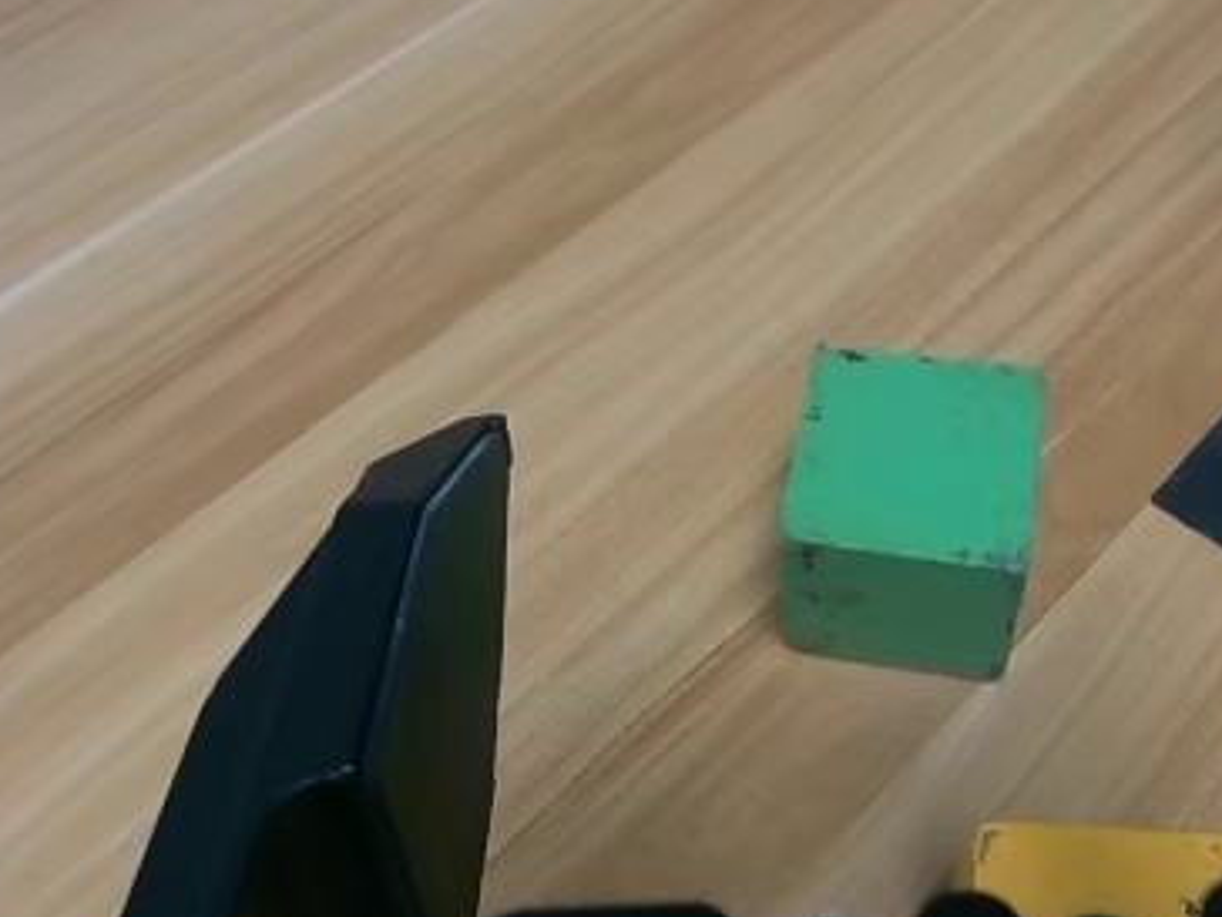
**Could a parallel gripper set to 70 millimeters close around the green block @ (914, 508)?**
yep

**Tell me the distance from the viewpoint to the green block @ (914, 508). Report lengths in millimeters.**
Somewhere near 212 millimeters.

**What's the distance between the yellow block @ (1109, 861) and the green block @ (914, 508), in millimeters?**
About 59 millimeters, straight-line.

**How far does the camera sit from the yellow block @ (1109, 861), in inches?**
Looks like 7.2 inches.

